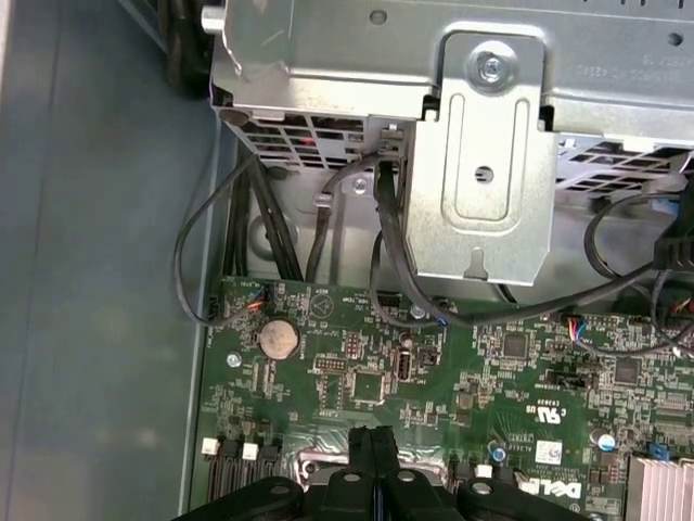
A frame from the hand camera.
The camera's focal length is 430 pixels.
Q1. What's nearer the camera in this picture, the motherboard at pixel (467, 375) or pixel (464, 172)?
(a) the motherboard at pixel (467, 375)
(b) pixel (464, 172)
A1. b

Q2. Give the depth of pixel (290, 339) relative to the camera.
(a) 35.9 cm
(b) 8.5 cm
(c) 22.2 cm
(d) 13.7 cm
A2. c

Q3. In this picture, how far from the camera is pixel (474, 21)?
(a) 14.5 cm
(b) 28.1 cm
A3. a

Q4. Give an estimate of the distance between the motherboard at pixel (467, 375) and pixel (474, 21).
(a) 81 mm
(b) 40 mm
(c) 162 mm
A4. c

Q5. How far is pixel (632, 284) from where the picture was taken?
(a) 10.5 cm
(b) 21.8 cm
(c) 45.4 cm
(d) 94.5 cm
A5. b

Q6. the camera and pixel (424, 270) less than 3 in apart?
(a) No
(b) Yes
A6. a

